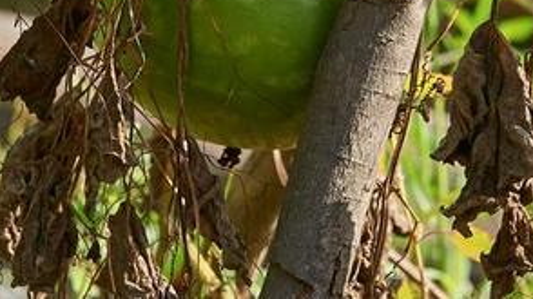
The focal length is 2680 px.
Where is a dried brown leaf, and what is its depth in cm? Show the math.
Location: (490, 127)
Edges: (466, 232), (494, 24)
Size in the image = sqrt((494 - 466)**2 + (232 - 24)**2) = 210 px
True size ~ 13.4 cm
Depth = focal length * true size / size in the image = 2680 * 13.4 / 210 = 171.0 cm
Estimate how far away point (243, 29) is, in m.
1.69
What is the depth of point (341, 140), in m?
1.67
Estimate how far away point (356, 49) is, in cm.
167.2
